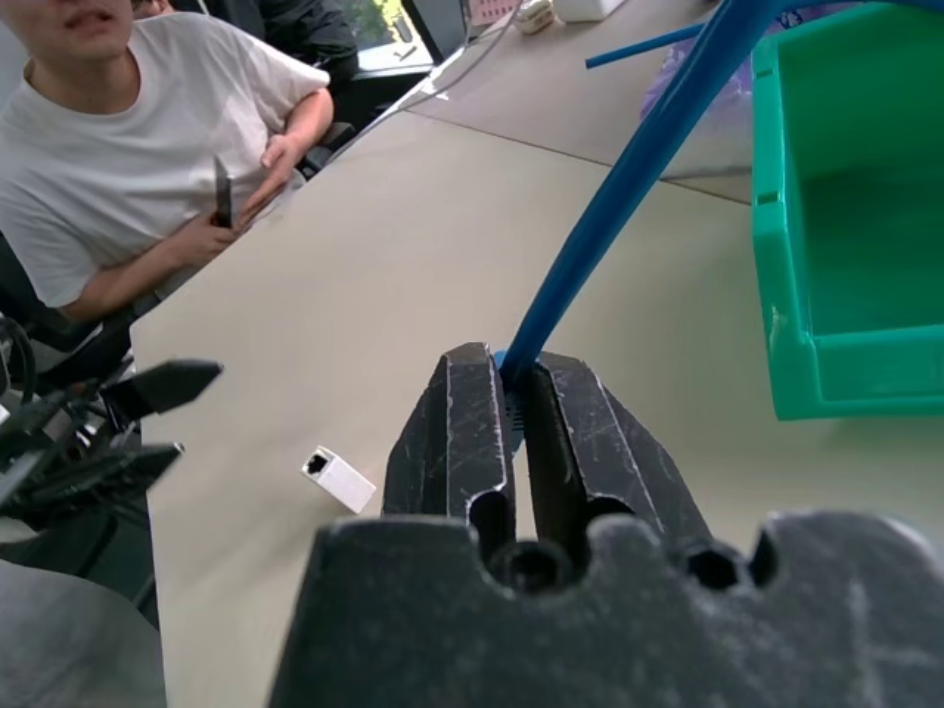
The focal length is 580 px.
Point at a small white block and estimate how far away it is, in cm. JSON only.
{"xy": [326, 468], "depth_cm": 28.6}
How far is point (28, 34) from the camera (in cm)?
73.3
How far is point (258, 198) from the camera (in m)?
0.959
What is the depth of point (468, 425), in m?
0.075
